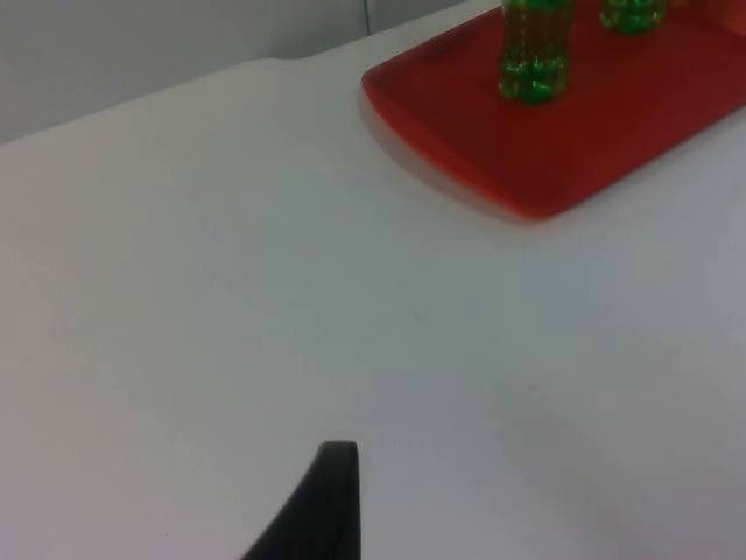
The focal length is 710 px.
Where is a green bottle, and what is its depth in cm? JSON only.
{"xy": [534, 58], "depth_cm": 61.8}
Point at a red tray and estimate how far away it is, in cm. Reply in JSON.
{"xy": [644, 92], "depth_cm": 64.6}
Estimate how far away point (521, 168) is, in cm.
59.4
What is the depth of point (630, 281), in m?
0.511
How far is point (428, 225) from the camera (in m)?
0.567
